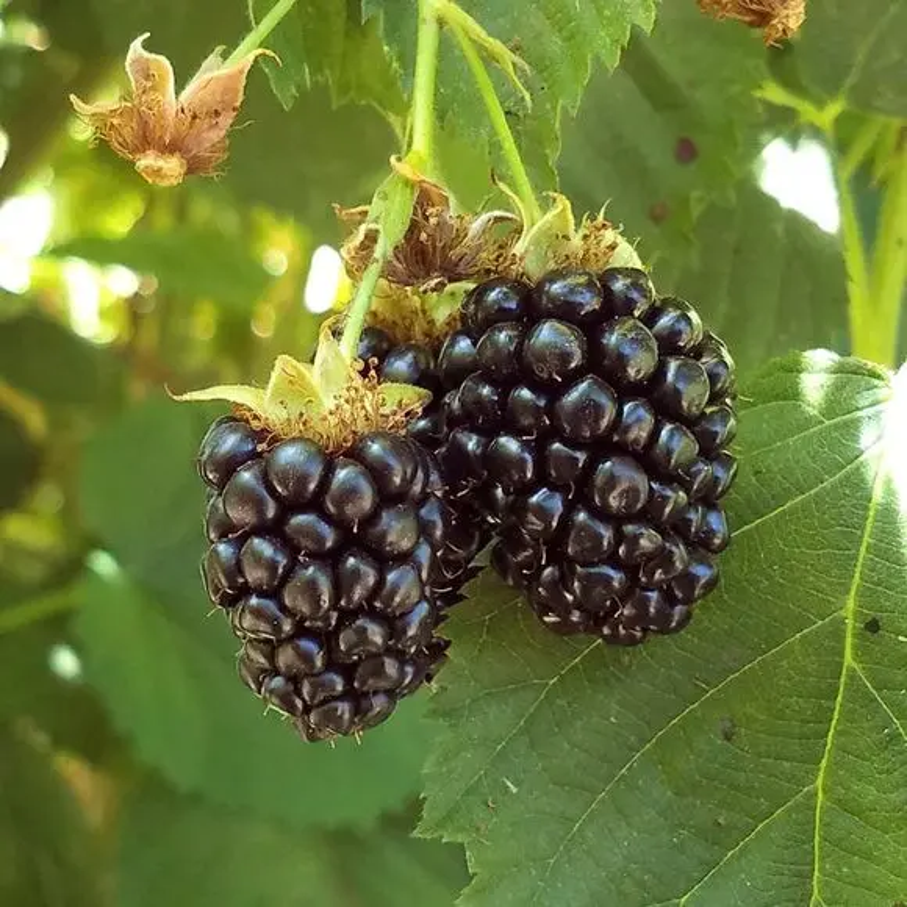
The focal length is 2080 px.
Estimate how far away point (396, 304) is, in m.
0.172
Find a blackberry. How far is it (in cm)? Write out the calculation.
Location: (595, 446)
Edge pixels: (548, 274), (641, 640)
Span in pixels = sqrt((641 - 548)^2 + (640 - 274)^2) = 378 px
Real span ≈ 2.8 cm
Distance = focal length * real span / span in pixels = 2080 * 2.8 / 378 = 15.4 cm
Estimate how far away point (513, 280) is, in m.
0.161
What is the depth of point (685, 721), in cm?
18.2
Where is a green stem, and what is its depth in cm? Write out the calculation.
Location: (499, 127)
Edge pixels: (451, 19), (537, 222)
Span in pixels = sqrt((537 - 451)^2 + (222 - 19)^2) = 220 px
Real span ≈ 1.8 cm
Distance = focal length * real span / span in pixels = 2080 * 1.8 / 220 = 17.0 cm
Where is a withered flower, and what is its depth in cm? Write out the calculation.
Location: (171, 116)
Edge pixels: (97, 136), (268, 52)
Span in pixels = sqrt((268 - 97)^2 + (136 - 52)^2) = 191 px
Real span ≈ 1.5 cm
Distance = focal length * real span / span in pixels = 2080 * 1.5 / 191 = 16.3 cm
